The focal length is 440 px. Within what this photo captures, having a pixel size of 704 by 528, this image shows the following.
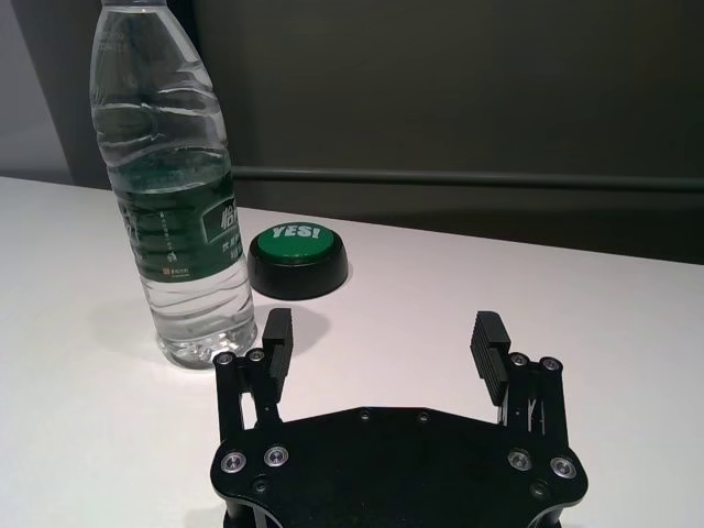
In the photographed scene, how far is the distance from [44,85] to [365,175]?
1.582 ft

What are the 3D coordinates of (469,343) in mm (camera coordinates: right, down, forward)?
(80, 53, 304)

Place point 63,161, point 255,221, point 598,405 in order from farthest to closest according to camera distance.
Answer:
point 63,161
point 255,221
point 598,405

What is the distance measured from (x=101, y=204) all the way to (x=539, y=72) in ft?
2.359

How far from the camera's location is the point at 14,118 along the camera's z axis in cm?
57.5

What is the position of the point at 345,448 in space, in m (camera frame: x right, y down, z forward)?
(-0.002, 0.043, 0.103)

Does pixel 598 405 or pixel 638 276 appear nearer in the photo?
pixel 598 405

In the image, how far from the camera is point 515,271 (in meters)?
0.386

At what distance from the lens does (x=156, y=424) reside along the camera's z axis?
24.5cm

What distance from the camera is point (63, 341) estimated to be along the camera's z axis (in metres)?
0.307

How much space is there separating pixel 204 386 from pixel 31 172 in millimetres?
551

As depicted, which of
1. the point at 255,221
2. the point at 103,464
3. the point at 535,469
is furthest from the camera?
the point at 255,221

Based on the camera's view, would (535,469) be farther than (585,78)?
No

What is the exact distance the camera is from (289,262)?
341mm

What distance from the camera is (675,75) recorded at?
0.712m

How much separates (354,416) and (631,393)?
232mm

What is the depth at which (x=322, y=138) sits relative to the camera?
88.8 cm

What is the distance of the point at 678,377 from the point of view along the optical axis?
27.4 centimetres

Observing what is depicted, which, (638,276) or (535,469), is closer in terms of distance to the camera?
(535,469)

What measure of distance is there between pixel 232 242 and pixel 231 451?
0.164 metres

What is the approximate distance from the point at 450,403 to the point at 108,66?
0.811 ft

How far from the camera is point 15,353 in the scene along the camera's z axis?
0.971 feet

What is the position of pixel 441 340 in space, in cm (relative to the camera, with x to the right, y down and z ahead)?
(6.1, 5.1, 30.6)
